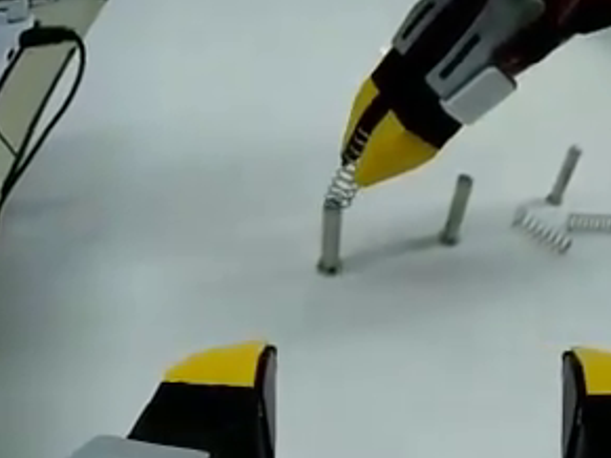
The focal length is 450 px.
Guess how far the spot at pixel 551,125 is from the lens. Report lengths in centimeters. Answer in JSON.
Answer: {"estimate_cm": 44.9}
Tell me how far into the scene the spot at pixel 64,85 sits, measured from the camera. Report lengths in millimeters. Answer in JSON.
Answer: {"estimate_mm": 496}
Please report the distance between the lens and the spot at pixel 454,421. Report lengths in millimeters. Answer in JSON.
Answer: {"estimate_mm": 221}
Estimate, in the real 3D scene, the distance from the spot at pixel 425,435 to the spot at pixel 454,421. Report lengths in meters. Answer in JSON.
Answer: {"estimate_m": 0.019}
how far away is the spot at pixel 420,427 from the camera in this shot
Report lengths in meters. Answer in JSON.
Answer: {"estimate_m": 0.220}
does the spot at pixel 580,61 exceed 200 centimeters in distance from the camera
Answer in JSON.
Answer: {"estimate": false}
